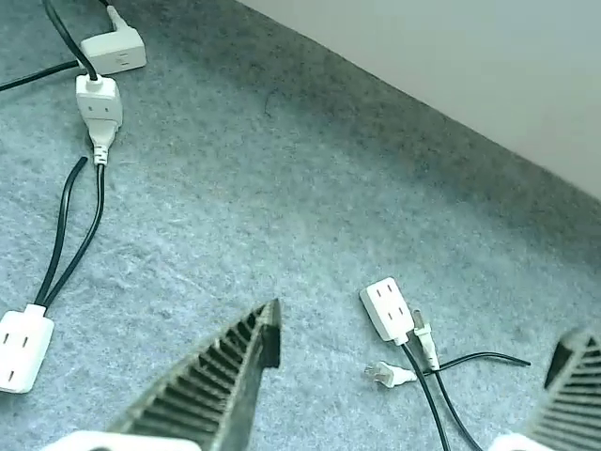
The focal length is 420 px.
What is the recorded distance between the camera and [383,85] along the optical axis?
478mm

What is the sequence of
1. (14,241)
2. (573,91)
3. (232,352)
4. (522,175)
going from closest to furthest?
(232,352)
(14,241)
(573,91)
(522,175)

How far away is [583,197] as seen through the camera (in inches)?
20.63

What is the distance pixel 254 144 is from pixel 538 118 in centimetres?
30.6

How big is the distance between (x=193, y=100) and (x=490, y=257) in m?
0.342

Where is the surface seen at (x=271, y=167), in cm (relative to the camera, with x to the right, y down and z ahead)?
(-3.8, -5.6, 40.5)

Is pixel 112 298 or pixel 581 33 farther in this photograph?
pixel 581 33

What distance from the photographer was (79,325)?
1.030ft

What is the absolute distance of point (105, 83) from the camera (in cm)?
33.3

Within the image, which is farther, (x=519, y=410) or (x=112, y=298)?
(x=519, y=410)

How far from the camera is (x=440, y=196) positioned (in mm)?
456

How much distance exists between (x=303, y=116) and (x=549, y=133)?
27.3 centimetres

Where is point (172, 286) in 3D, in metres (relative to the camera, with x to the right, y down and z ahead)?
(-0.113, 0.049, 0.344)

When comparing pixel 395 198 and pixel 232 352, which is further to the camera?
pixel 395 198

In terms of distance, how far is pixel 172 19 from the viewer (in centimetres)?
42.3

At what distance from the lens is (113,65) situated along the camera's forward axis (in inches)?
15.01

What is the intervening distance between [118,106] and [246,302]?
19.4cm

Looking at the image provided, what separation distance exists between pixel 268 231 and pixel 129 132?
0.491 feet

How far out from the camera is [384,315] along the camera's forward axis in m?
0.369

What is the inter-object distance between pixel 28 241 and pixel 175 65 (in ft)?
0.671

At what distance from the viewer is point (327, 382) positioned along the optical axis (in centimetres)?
35.8

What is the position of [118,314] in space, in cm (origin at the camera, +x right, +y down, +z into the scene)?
(-14.7, 6.8, 32.5)

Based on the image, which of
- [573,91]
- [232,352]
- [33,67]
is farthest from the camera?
[573,91]
